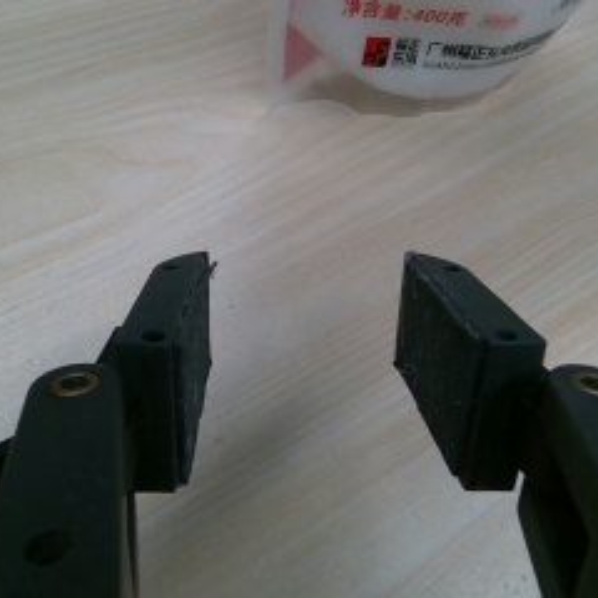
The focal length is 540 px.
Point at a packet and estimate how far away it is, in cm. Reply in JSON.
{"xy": [424, 51], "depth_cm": 16.9}
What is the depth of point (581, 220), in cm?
17.9
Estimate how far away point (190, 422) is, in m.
0.087
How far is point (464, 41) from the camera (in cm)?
16.7
